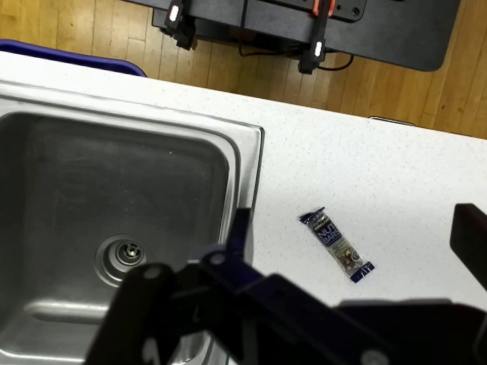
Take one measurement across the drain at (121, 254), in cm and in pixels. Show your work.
True span: about 10.8 cm
Edges: (97, 273), (140, 241)
Span in pixels = sqrt((140 - 97)^2 + (273 - 241)^2) = 54 px
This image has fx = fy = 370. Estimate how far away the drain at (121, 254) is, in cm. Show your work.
Distance = focal length * true span / span in pixels = 370 * 10.8 / 54 = 74.0 cm
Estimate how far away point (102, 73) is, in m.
0.55
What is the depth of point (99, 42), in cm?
131.7
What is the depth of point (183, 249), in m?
0.76
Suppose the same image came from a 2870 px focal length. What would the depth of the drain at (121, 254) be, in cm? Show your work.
Distance = focal length * true span / span in pixels = 2870 * 10.8 / 54 = 574.0 cm
